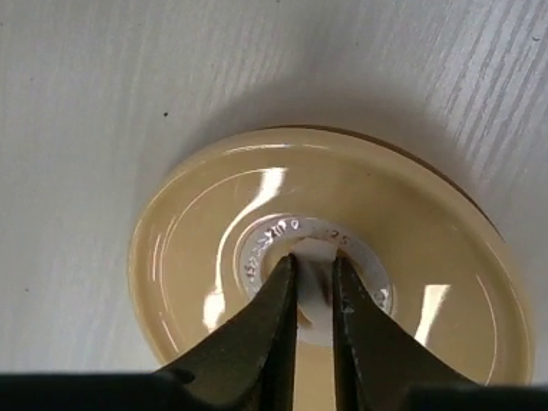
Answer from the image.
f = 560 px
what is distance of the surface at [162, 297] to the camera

17.4 cm, roughly.

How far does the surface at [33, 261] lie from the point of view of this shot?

The camera is 18.9 cm from the surface at [33, 261].

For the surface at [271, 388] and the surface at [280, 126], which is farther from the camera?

The surface at [280, 126].

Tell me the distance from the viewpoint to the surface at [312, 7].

The camera is 14.0 cm from the surface at [312, 7].

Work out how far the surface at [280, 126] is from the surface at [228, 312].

Looks like 5.9 cm.

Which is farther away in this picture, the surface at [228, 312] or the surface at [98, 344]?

That's the surface at [98, 344].

